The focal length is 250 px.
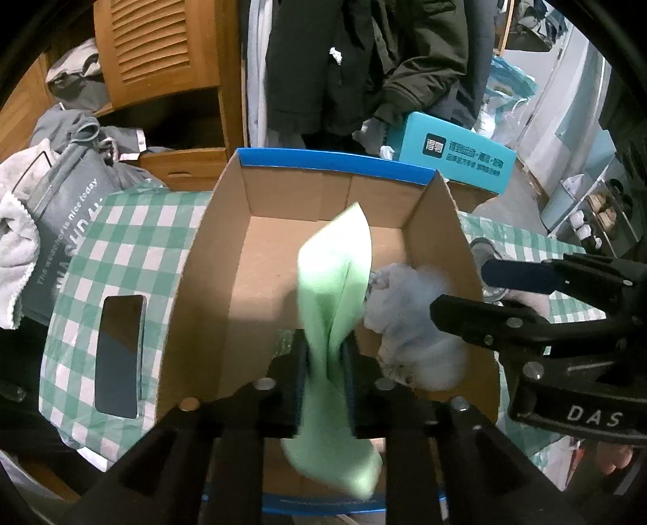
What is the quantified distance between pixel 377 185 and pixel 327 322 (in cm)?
20.1

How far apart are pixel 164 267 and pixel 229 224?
0.419 ft

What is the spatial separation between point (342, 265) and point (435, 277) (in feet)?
0.521

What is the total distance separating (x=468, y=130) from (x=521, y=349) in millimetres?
570

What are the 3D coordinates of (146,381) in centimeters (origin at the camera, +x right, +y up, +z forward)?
(-20.3, -12.6, 21.3)

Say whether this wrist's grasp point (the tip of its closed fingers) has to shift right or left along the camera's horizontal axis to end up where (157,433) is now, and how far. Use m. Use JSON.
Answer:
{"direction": "left", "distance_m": 0.051}

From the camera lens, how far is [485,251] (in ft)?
0.914

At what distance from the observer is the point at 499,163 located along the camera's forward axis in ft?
1.548

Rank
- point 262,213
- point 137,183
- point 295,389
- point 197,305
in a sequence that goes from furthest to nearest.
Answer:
point 137,183 → point 262,213 → point 197,305 → point 295,389

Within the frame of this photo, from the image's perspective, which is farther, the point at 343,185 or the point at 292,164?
the point at 343,185

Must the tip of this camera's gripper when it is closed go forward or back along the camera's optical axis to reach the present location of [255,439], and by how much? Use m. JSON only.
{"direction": "back", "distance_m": 0.075}

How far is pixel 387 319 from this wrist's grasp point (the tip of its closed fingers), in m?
0.125

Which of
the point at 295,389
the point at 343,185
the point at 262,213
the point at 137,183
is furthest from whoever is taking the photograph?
the point at 137,183

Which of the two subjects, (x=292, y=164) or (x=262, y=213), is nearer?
(x=292, y=164)

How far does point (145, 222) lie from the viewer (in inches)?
12.16

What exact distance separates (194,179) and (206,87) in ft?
1.115

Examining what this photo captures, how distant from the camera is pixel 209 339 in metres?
0.205

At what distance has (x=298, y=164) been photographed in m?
0.249

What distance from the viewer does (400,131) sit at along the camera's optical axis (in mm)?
458

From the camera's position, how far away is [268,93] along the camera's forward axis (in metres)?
0.443

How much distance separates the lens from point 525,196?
45.06 inches

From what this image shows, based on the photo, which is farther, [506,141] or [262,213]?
[506,141]

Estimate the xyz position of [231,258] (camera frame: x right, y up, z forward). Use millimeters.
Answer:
(-100, 15, 260)

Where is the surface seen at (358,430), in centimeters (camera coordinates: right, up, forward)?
(1.2, -5.1, 6.7)

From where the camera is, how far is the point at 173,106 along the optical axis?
65.8cm

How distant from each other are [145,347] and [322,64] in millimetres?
578

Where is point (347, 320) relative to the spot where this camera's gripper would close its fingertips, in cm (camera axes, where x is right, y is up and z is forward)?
(1.2, 1.2, -1.4)
